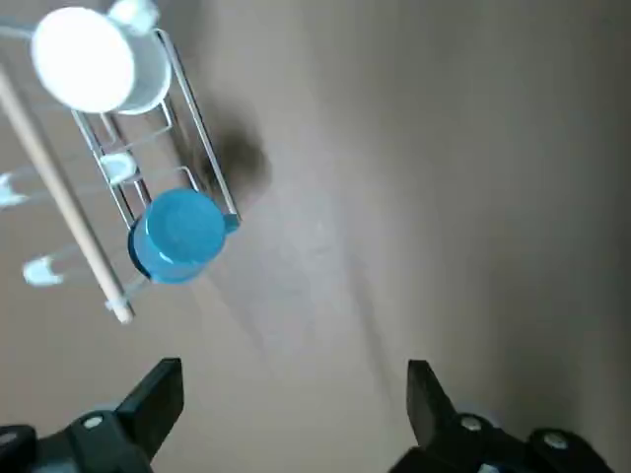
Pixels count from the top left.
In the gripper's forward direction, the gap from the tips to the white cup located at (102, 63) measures 115 mm.
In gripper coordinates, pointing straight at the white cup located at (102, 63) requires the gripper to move up.
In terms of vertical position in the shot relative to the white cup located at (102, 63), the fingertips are further down.
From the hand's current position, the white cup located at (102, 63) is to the left.
